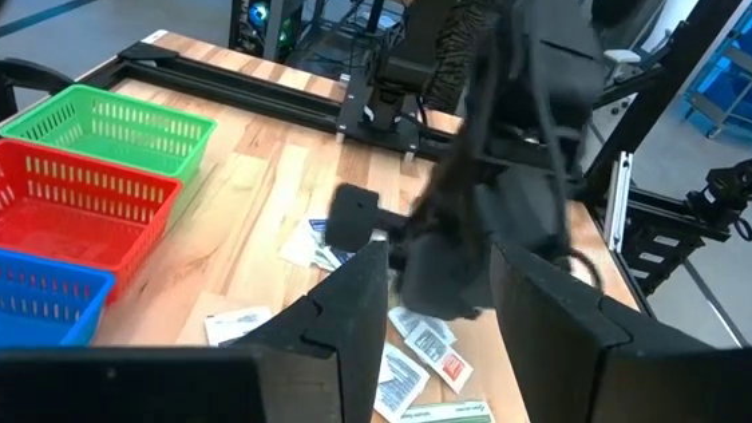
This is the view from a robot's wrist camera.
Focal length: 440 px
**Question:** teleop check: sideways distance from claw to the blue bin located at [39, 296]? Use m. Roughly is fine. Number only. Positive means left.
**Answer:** 0.27

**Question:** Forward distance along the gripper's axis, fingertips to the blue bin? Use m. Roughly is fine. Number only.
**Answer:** 0.16

